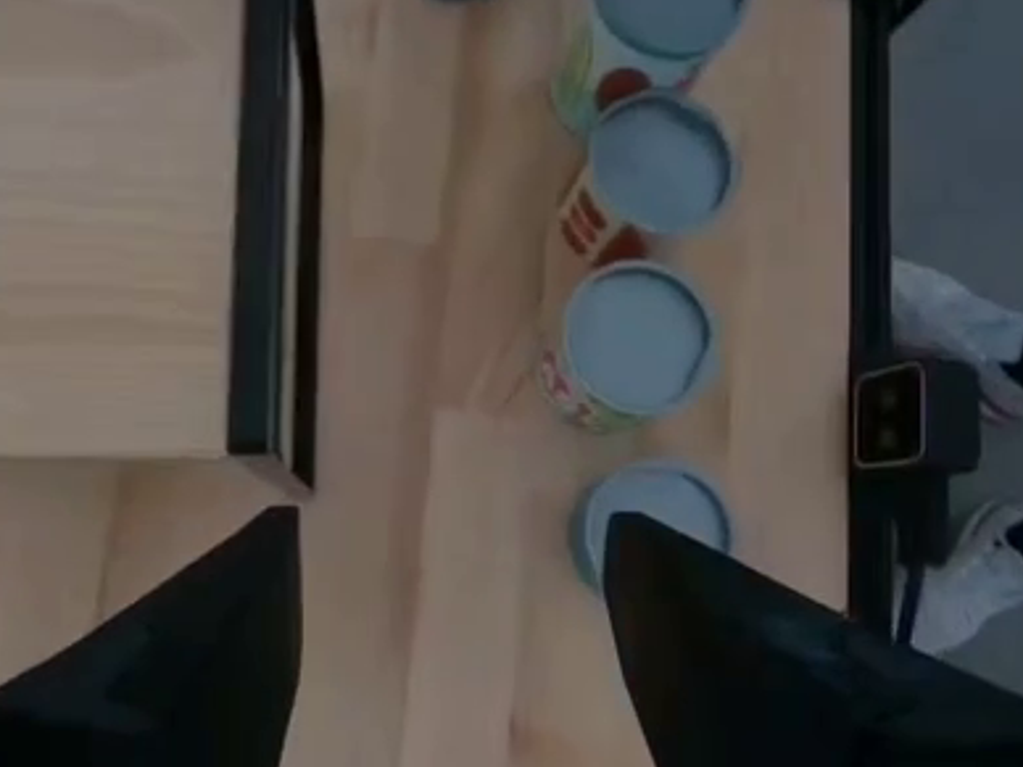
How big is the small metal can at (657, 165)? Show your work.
Physical size ≈ 8.0 cm
Opposite edges: (557, 221), (721, 131)
Size in pixels = √((721 − 557)² + (221 − 131)²) = 187 px
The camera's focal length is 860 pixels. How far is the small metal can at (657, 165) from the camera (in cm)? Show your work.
Depth = focal length × physical size ÷ size in pixels = 860 × 8.0 ÷ 187 = 36.8 cm
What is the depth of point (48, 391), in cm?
24.1
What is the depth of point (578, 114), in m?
0.404
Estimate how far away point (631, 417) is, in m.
0.348
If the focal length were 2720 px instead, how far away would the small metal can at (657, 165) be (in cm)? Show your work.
Depth = focal length × physical size ÷ size in pixels = 2720 × 8.0 ÷ 187 = 116.4 cm
